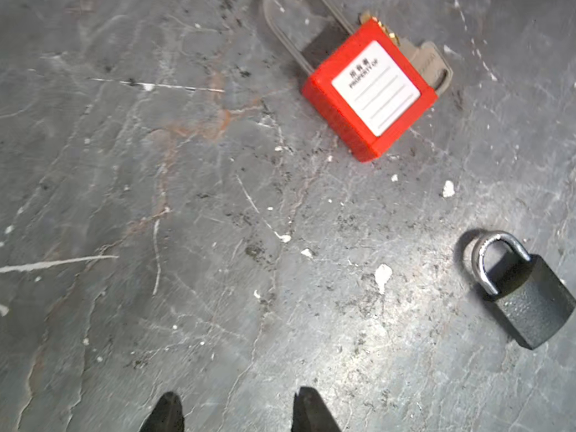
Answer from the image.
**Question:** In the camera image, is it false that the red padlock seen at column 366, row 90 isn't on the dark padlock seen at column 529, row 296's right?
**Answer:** No.

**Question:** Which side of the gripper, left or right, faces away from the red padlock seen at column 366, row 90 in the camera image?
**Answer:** Left.

